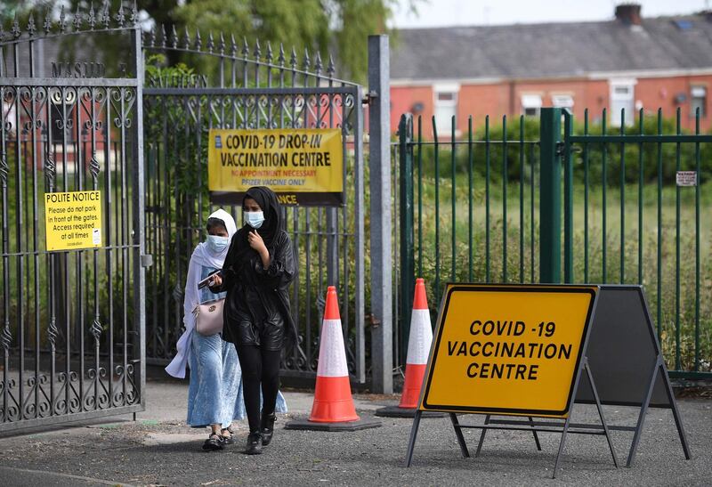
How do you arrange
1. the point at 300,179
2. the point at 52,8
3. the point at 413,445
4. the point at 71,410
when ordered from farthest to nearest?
the point at 52,8
the point at 300,179
the point at 71,410
the point at 413,445

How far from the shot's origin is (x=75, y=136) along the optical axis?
1794cm

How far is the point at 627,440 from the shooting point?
1553 cm

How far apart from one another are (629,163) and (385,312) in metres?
50.9

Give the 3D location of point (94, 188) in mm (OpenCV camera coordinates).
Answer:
(-1809, -382, 16609)

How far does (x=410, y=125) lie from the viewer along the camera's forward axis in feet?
66.6

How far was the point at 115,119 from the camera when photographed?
1702 centimetres

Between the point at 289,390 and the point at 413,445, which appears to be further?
the point at 289,390

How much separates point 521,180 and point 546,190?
0.40m

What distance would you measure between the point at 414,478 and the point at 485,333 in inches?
47.4

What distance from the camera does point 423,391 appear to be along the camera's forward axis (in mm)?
14008

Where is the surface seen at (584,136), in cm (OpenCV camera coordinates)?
(178, -83, 1872)

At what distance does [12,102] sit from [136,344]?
2.45 m

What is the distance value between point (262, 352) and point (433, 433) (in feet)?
6.29

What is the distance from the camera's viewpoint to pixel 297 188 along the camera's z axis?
19547 millimetres

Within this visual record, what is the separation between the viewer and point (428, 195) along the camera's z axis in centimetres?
2759

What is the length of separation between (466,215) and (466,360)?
33387 mm

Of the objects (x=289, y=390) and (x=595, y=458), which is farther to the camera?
(x=289, y=390)

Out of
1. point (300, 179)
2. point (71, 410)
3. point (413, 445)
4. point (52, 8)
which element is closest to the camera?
point (413, 445)

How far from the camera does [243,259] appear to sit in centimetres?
1459

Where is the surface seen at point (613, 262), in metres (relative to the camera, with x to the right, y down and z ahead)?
(3.20, 0.23, 29.80)

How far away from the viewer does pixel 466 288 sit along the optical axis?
1436 centimetres
